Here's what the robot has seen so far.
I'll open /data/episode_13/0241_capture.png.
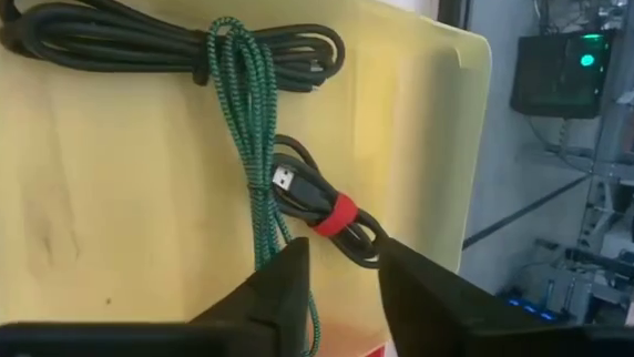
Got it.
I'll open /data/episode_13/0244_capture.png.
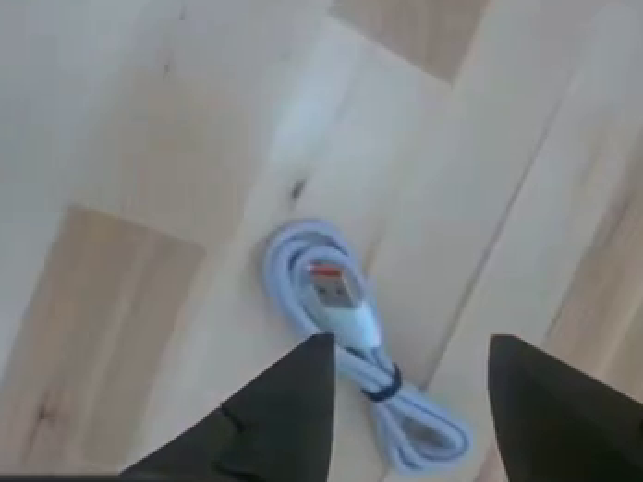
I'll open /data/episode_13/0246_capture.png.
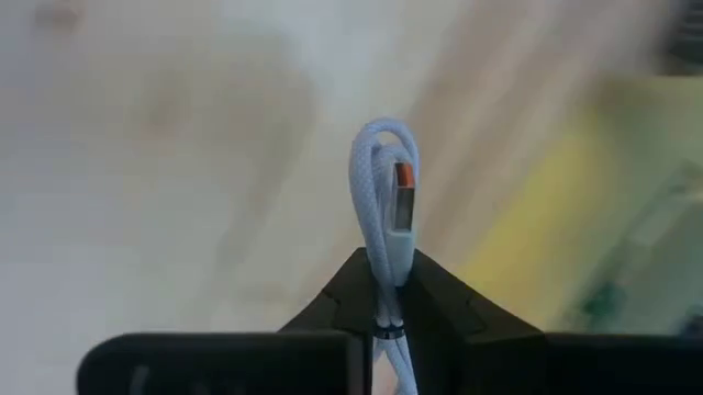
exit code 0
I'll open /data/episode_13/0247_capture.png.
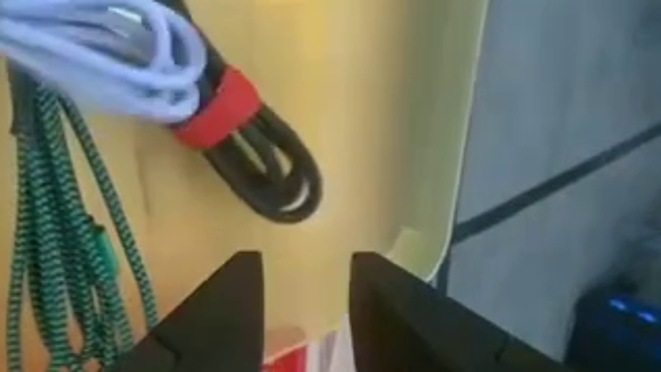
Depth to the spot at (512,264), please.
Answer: Roughly 257.8 cm.
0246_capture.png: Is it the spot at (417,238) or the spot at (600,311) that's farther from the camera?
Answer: The spot at (600,311).
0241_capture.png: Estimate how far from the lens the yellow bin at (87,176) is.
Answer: Roughly 15.4 cm.
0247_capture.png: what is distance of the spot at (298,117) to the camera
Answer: Roughly 28.2 cm.
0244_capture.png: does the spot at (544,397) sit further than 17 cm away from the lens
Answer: No.
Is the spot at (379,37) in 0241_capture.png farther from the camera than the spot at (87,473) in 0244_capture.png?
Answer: Yes.
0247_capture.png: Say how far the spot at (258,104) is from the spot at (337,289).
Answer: Roughly 7.1 cm.
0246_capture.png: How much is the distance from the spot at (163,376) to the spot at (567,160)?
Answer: Roughly 25.5 cm.
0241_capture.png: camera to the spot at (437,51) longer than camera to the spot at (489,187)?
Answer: No.
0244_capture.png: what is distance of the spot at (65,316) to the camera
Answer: Roughly 16.2 cm.
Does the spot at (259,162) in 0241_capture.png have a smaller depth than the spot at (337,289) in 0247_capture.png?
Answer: Yes.
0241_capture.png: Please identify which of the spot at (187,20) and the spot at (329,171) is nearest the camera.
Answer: The spot at (187,20).
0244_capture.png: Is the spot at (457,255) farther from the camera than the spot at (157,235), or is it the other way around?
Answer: The spot at (457,255).
